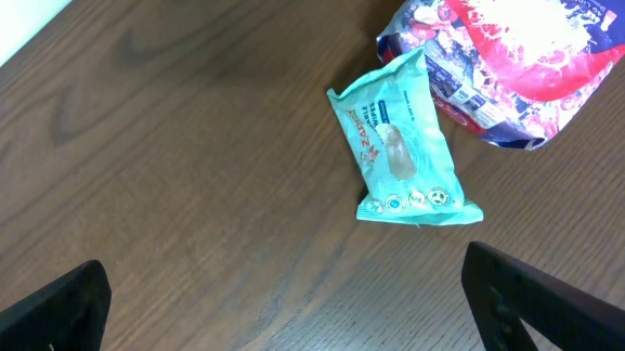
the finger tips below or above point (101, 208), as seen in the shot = below
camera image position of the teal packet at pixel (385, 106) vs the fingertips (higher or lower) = higher
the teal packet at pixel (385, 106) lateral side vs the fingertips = right
